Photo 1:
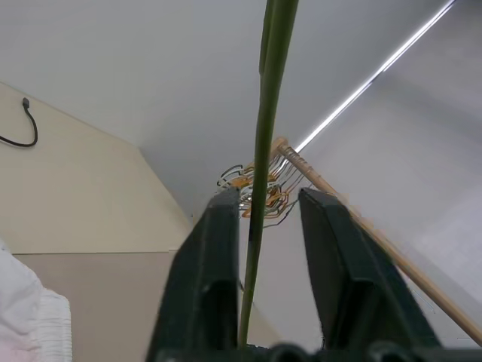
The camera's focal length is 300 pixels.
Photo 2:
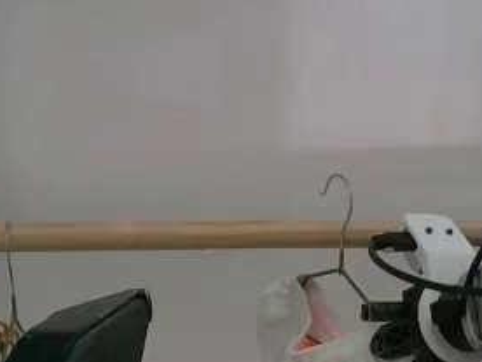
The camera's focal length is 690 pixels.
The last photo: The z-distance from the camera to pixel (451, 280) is 0.48m.
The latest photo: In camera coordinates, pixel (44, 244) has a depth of 0.70m.
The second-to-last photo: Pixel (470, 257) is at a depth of 1.00m.
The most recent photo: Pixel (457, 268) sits 0.49m from the camera.
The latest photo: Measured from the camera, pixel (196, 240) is 0.71m away.
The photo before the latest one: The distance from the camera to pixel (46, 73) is 0.57m.
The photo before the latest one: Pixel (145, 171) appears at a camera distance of 0.84m.
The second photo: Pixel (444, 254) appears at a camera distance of 0.50m.
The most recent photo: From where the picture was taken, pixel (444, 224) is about 0.53m away.
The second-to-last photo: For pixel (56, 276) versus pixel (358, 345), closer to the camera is pixel (358, 345).
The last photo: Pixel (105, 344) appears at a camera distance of 0.09m.
